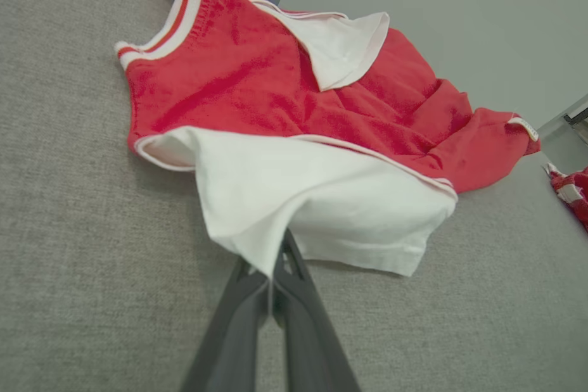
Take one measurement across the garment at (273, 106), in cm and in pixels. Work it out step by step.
Actual size: about 19.0 cm
Endpoints: (166, 23), (432, 229)
Size in the image = sqrt((432 - 166)^2 + (229 - 23)^2) = 336 px
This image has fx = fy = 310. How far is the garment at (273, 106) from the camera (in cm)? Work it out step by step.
Depth = focal length * actual size / size in the image = 310 * 19.0 / 336 = 17.5 cm
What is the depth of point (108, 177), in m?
0.124
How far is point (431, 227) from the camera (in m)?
0.157
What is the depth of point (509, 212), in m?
0.270
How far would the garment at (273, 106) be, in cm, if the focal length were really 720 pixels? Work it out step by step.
Depth = focal length * actual size / size in the image = 720 * 19.0 / 336 = 40.7 cm
